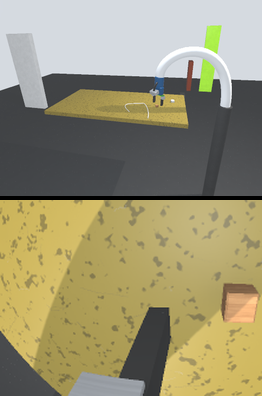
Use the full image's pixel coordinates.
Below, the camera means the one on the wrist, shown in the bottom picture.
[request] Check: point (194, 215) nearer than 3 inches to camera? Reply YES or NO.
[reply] NO
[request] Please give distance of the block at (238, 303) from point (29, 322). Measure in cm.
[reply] 16.7
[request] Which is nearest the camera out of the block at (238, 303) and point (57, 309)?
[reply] block at (238, 303)
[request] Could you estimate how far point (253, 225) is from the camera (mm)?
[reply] 95
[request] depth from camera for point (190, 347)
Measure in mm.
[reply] 137
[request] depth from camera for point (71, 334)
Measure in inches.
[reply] 6.5
